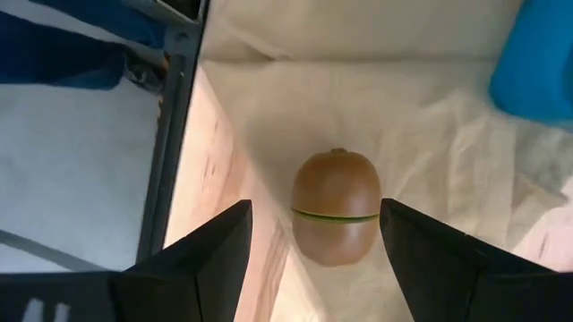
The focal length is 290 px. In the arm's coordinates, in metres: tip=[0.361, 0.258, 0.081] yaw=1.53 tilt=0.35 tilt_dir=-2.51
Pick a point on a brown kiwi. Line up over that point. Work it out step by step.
Brown kiwi: at (336, 217)
Spot straight below the gripper: (330, 193)
Gap right in the image ≈ 0.004 m
Gap up in the image ≈ -0.013 m
Image right, in the arm's axes = (cos(yaw), sin(yaw)) = (cos(1.53), sin(1.53)) = (0.041, 0.999)
Image up, in the arm's axes = (-sin(yaw), cos(yaw)) = (-0.999, 0.041)
Move = gap right × image right + gap up × image up = 0.004 × (0.041, 0.999) + (-0.013) × (-0.999, 0.041) = (0.013, 0.003) m
Goal = tip + move = (0.361, 0.258) + (0.013, 0.003) = (0.374, 0.261) m
Length of the move = √(0.013² + 0.003²) = 0.013 m
Lined up before moving (within 0.02 m)? 0.013 < 0.02, so yes
